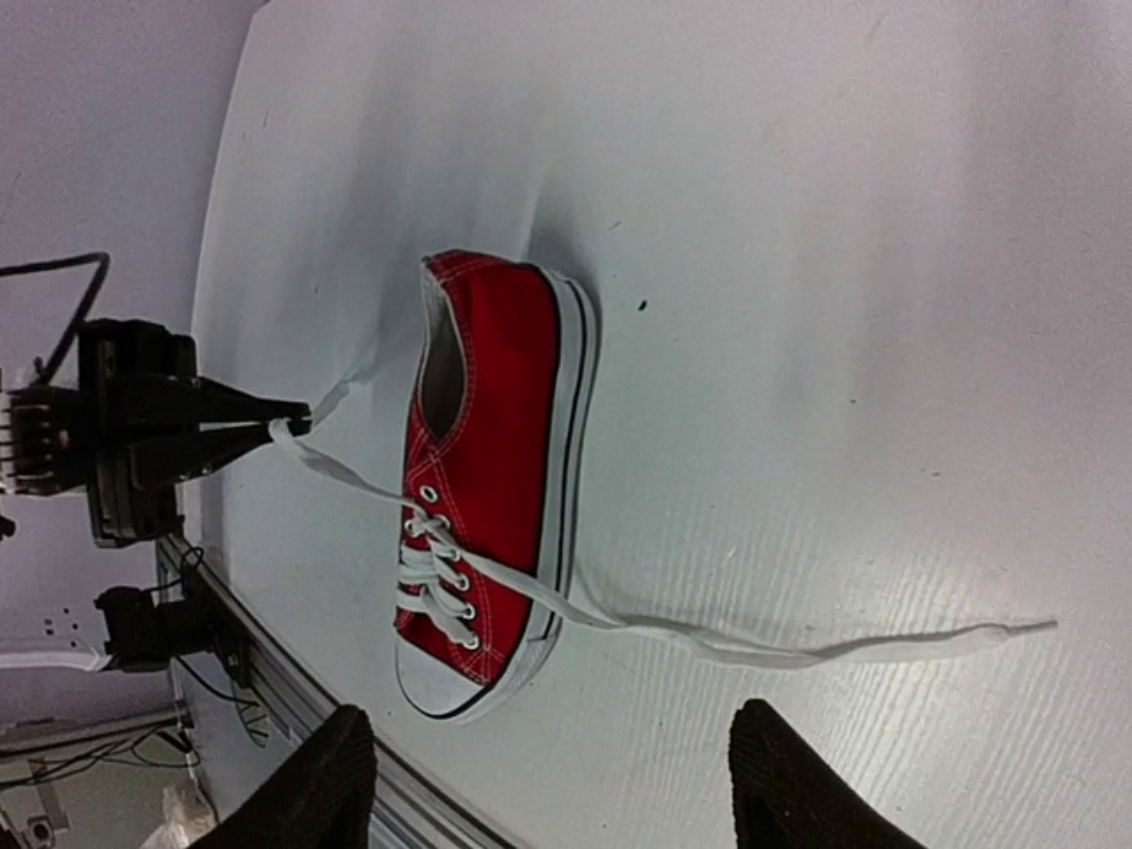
I'm about to grab the red shoe at (497, 414). How wide is it?
Answer: 0.079 m
What is the distance between the camera and the red shoe at (497, 414)?
Answer: 0.260 m
